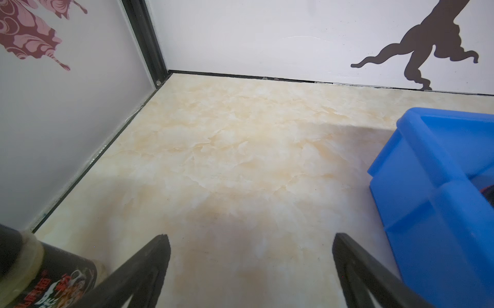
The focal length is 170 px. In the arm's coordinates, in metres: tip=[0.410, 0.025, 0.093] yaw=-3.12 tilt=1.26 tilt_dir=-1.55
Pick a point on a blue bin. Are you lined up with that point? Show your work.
Blue bin: at (431, 169)
Where the gripper would land if it went straight down: (246, 281)
Offset right in the picture ≈ 0.130 m
Offset up in the picture ≈ 0.043 m
Picture right, in the arm's axes = (cos(yaw), sin(yaw)) = (cos(-3.12), sin(-3.12)) = (-1.000, -0.022)
Picture up, in the arm's axes = (-sin(yaw), cos(yaw)) = (0.022, -1.000)
Move = offset right × picture right + offset up × picture up = 0.130 × (-1.000, -0.022) + 0.043 × (0.022, -1.000) = (-0.129, -0.046) m
New position = tip + move = (0.410, 0.025) + (-0.129, -0.046) = (0.281, -0.021) m
Length of the move = √((-0.129)² + (-0.046)²) = 0.137 m
Lined up (within 0.02 m)? 0.137 ≥ 0.02, so no
